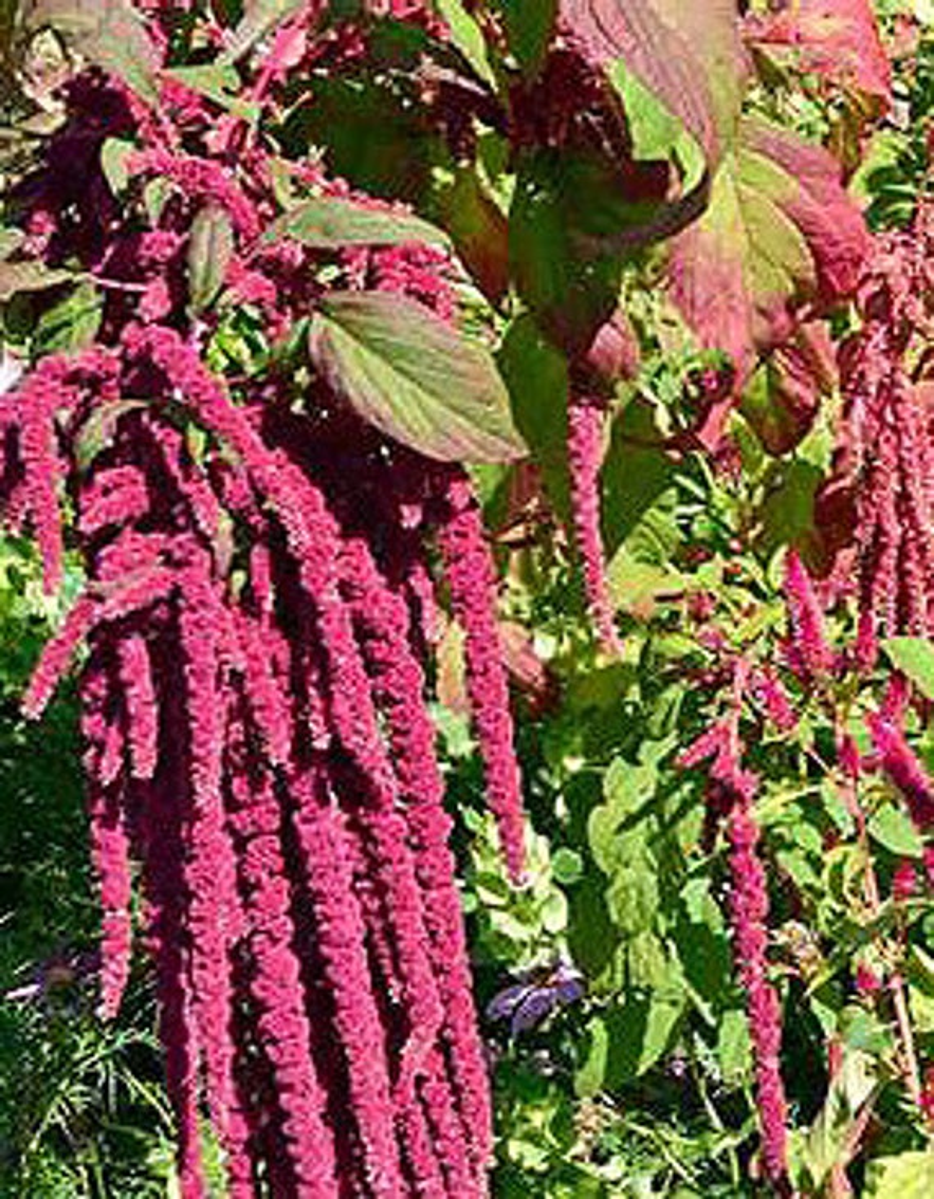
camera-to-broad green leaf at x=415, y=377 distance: 1.71 m.
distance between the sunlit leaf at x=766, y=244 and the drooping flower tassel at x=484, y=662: 0.29 m.
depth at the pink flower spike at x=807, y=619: 2.17 m.
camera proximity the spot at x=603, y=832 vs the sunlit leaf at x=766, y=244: The sunlit leaf at x=766, y=244.
